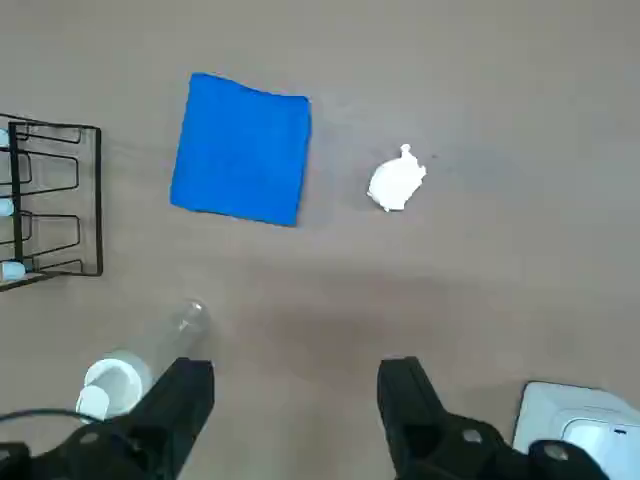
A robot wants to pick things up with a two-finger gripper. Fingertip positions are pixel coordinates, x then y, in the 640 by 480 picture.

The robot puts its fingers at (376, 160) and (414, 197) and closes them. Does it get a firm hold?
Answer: Yes

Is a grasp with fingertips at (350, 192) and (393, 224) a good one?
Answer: No

